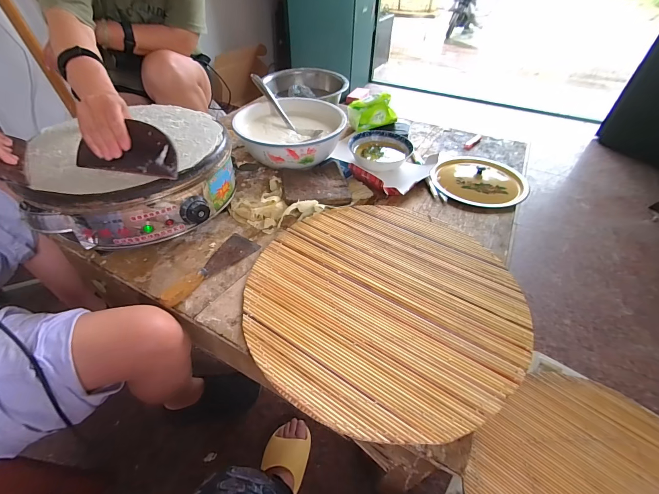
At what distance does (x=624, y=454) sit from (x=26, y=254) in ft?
4.312

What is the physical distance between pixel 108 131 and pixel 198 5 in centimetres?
65.1

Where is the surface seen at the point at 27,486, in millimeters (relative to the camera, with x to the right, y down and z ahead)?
(-554, 440, 562)

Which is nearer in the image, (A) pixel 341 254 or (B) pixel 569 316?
(A) pixel 341 254

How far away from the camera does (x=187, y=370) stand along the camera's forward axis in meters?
0.554

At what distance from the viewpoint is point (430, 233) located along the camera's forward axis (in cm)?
62.8

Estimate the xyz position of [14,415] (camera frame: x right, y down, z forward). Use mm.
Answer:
(-415, 223, 403)

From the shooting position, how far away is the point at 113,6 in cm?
78.6

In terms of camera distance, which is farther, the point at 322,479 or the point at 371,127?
the point at 371,127

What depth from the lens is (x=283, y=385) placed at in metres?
0.410

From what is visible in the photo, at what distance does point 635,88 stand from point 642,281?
42.76 inches

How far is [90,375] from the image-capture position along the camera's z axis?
419mm

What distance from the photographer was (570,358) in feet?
2.963

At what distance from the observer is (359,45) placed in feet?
7.713

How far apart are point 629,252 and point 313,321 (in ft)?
4.247

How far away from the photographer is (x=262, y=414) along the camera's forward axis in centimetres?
81.5

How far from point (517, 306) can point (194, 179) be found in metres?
0.594

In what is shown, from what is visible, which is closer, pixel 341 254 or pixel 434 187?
pixel 341 254

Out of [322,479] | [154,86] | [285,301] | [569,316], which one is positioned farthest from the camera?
[569,316]

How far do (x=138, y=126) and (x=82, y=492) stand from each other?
0.856 meters

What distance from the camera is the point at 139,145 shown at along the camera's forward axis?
1.690 feet

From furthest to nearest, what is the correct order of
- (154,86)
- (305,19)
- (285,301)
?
1. (305,19)
2. (154,86)
3. (285,301)

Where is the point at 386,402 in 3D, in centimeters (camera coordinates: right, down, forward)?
(7.4, 20.0, 39.4)
